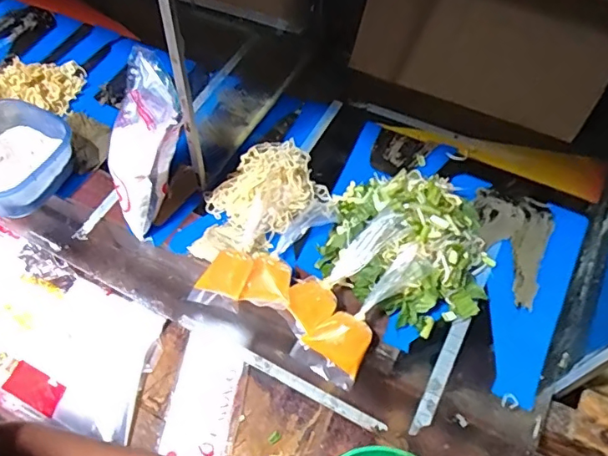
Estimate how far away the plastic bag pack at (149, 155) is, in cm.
51.2
